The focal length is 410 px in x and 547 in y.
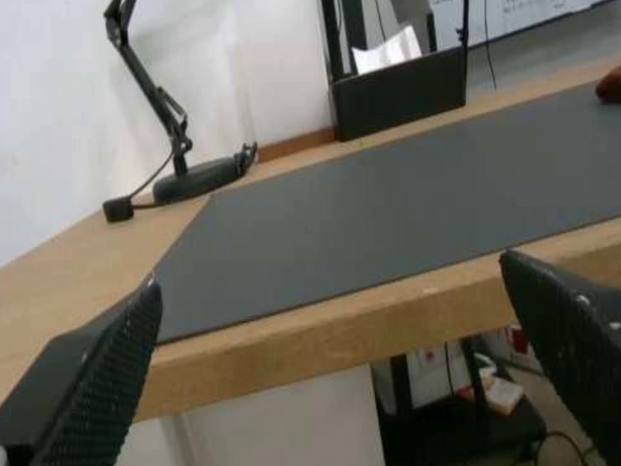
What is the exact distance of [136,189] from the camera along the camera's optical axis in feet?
3.131

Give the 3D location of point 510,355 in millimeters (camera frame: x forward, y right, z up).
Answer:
(1487, 715, -329)

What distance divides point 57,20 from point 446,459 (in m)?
1.282

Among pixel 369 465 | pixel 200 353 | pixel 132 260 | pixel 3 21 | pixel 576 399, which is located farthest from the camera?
pixel 369 465

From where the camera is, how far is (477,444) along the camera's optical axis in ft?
3.821

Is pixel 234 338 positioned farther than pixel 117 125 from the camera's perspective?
No

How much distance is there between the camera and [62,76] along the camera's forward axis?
0.887 meters

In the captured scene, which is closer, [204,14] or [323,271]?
[323,271]

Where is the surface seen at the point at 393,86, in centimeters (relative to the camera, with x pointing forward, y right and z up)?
(77.2, 15.5, 20.5)

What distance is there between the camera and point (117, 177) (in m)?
0.952

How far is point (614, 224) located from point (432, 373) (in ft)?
3.551

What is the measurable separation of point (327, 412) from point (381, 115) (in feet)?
1.954

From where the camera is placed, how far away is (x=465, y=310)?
0.846ft

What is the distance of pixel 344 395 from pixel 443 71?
63.9 cm

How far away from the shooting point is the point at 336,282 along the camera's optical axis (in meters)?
0.296

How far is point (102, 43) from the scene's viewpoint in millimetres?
876

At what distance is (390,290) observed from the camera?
27.0cm

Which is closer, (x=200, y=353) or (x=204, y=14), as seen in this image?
(x=200, y=353)

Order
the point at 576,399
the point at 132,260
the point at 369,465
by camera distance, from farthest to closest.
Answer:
the point at 369,465
the point at 132,260
the point at 576,399

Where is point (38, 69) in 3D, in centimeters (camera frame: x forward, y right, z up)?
(87.9, -60.5, 27.2)

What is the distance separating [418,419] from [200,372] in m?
1.140

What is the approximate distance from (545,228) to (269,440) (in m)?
0.938

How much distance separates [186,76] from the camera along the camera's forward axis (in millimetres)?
911
